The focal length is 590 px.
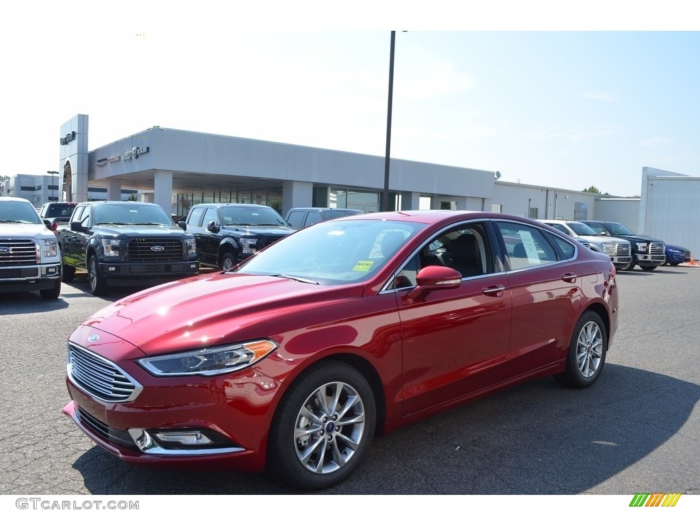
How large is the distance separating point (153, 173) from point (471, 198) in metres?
23.0

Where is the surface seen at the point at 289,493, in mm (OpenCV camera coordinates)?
(-347, 1327, 3408)

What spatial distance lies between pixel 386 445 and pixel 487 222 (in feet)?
6.57

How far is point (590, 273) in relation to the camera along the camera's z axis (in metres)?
5.75

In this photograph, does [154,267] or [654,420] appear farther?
[154,267]

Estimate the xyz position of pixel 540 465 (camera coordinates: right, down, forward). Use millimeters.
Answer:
(1260, 1342, 3936)

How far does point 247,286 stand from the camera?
413 cm

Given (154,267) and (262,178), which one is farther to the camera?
(262,178)

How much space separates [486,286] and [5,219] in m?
10.3

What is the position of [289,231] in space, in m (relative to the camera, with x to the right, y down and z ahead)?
(-1.47, -0.76, 14.45)

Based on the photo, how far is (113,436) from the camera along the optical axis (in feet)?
10.9

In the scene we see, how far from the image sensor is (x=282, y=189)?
3656 centimetres

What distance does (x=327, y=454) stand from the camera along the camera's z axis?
141 inches

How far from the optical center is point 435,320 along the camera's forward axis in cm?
411

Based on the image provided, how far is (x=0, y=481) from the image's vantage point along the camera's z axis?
3514mm

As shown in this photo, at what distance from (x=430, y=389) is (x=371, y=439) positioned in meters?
0.62

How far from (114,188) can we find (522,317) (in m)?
41.9

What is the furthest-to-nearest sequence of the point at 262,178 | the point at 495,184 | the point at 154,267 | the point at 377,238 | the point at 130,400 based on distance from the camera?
the point at 495,184 > the point at 262,178 > the point at 154,267 > the point at 377,238 > the point at 130,400

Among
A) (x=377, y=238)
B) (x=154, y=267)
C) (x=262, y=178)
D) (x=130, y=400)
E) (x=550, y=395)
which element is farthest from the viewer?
(x=262, y=178)

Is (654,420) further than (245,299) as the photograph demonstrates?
Yes

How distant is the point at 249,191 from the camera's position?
139ft

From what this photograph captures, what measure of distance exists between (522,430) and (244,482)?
2.21m

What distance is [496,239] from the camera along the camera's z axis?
4926 millimetres
